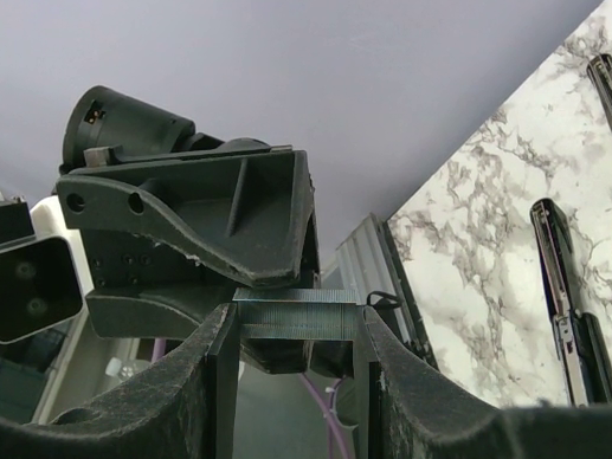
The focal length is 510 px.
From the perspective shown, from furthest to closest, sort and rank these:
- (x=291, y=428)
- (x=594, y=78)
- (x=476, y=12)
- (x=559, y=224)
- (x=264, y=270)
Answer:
(x=291, y=428) → (x=476, y=12) → (x=594, y=78) → (x=559, y=224) → (x=264, y=270)

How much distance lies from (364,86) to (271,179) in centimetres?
57.6

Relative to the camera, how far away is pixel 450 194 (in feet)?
2.344

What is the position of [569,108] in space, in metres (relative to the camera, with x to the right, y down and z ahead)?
(0.313, -0.144, 0.602)

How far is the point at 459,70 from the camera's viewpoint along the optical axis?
73.1cm

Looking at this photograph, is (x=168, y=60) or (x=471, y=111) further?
(x=471, y=111)

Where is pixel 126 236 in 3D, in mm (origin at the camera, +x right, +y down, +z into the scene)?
(-77, 3, 222)

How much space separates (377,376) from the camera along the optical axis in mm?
94

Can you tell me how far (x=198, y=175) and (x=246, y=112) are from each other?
0.562 m

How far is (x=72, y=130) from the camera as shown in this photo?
284mm

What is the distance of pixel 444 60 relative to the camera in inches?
28.46

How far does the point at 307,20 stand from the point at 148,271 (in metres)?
0.546

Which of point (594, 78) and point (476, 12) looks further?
point (476, 12)

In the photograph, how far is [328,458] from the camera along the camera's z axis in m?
0.654

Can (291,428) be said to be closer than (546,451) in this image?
No

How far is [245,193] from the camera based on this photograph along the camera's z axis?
0.189m

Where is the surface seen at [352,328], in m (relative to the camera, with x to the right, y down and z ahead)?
(0.013, 0.028, 0.147)

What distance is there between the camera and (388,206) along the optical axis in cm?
85.9

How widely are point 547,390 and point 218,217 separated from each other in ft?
1.294

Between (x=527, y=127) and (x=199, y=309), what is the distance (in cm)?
58.2

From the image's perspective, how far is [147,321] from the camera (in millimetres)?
213

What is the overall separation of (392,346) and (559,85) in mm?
644

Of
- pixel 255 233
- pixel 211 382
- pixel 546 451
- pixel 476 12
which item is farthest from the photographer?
pixel 476 12
